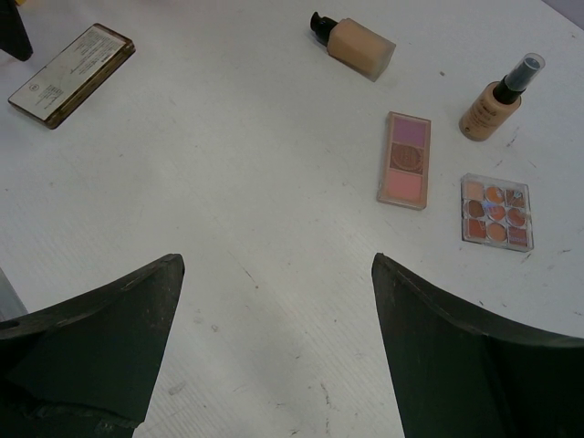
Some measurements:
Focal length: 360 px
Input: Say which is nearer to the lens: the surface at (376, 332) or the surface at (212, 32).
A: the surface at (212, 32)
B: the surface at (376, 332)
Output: B
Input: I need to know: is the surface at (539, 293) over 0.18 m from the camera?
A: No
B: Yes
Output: B
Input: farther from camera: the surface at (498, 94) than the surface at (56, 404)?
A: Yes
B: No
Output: A
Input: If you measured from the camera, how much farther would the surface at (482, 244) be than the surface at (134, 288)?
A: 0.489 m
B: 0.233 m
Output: B
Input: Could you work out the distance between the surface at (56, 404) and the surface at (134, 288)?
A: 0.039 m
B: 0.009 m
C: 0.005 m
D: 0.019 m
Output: A
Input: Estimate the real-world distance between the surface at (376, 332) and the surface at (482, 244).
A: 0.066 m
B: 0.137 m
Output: B
